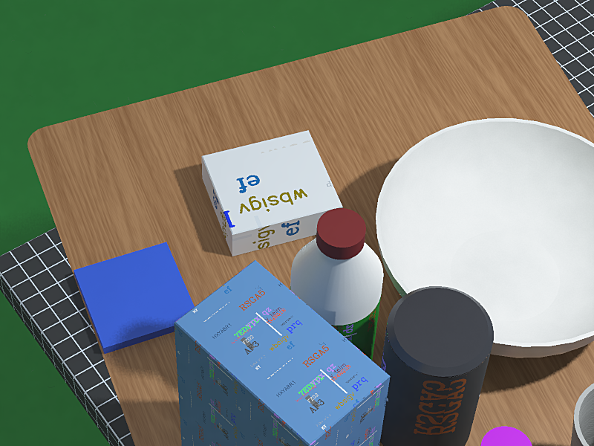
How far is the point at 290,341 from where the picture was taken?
33.81 inches

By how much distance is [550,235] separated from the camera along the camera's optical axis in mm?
1112

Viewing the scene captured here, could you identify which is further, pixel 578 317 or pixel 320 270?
pixel 578 317

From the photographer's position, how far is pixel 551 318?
106.9 centimetres

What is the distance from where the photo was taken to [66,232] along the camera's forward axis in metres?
1.108

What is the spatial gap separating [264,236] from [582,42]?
1.103 feet

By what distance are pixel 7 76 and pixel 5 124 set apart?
0.098 meters

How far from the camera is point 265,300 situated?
87.5cm

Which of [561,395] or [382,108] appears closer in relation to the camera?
[561,395]

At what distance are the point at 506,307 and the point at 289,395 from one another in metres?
0.285

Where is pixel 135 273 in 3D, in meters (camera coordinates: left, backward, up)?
(0.116, -1.078, -0.036)

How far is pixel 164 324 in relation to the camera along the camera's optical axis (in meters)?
1.053

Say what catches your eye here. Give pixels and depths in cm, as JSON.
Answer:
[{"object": "tile", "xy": [134, 296], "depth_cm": 106.6}, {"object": "box", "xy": [269, 191], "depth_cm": 110.0}]

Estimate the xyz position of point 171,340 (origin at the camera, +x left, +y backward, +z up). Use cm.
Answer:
(8.8, -105.5, -8.2)

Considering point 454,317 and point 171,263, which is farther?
point 171,263

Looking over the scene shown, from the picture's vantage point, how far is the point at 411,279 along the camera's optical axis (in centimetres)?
106.9

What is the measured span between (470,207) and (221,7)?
1.422 meters

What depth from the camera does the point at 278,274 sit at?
3.579 ft
